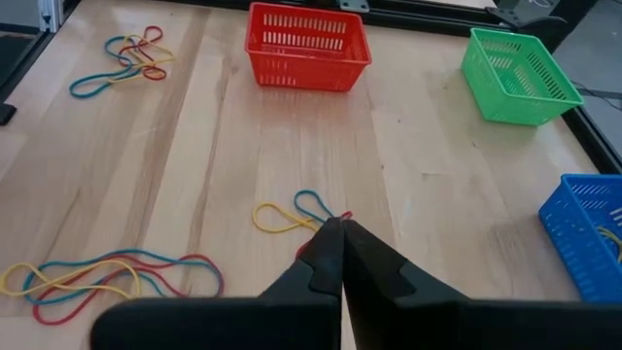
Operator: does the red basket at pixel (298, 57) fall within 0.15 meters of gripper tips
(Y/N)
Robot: N
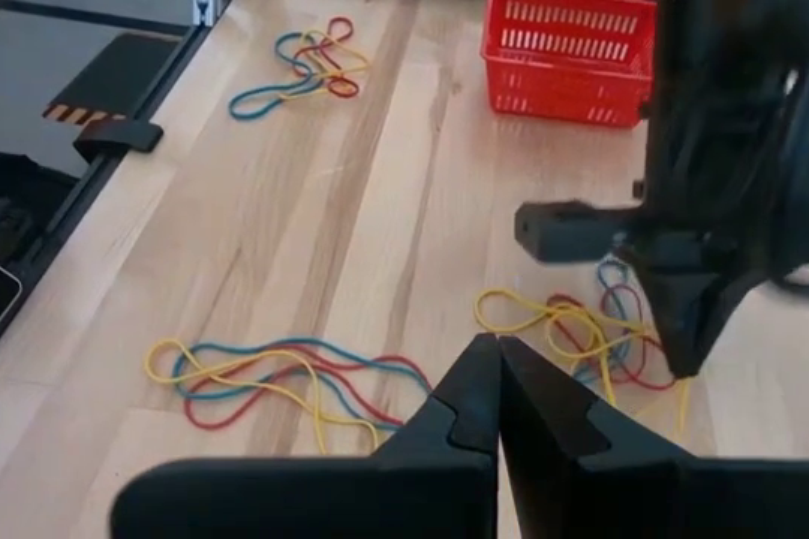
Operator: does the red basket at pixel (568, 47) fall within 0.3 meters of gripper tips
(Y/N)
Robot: N
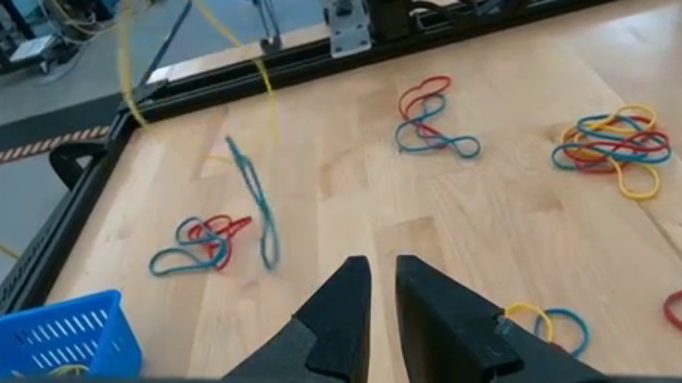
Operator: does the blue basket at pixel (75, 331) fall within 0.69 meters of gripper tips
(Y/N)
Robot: Y
